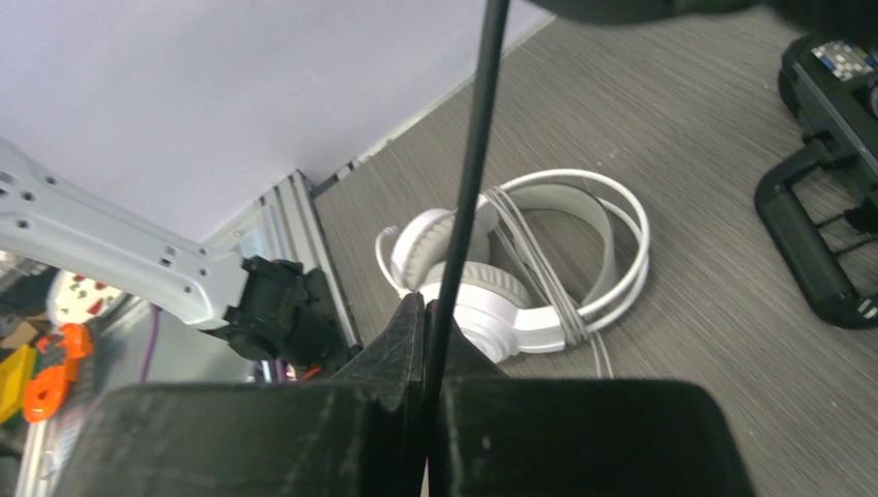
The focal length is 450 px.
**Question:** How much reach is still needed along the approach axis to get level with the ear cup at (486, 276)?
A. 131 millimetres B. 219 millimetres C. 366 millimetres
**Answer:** A.

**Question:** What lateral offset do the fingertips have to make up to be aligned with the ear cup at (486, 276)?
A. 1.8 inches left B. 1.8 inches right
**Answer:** B.

